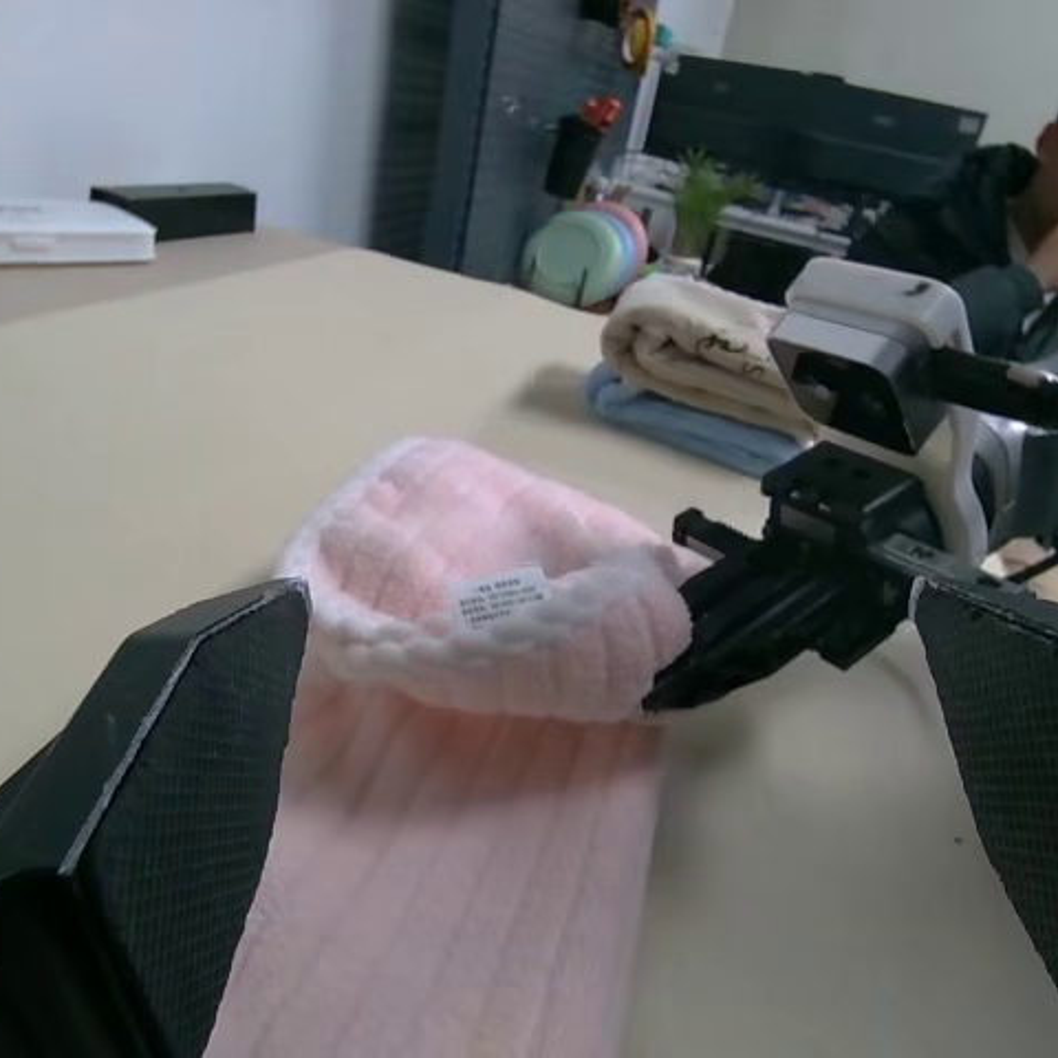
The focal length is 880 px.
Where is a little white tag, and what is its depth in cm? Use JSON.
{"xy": [490, 600], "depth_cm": 24.7}
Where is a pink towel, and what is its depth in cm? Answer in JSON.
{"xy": [450, 902], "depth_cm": 20.9}
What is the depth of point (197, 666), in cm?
7.3
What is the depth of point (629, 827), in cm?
24.2
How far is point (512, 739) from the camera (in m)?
0.26
